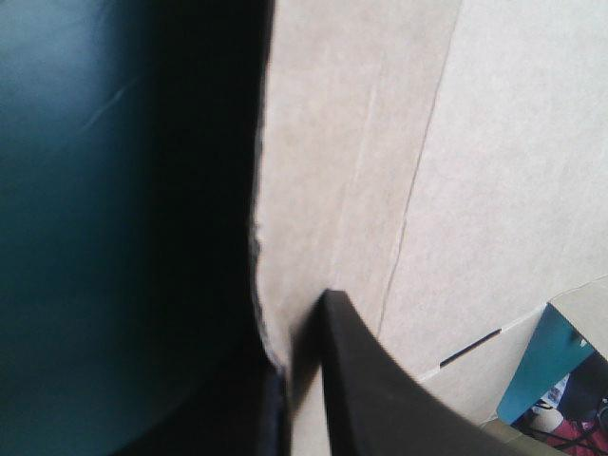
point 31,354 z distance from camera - 10 cm
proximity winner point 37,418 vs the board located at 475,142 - point 37,418
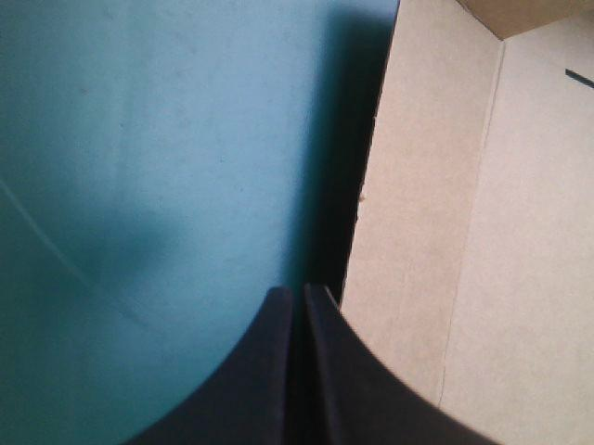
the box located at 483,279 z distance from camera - 28 cm
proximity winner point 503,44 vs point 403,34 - point 403,34
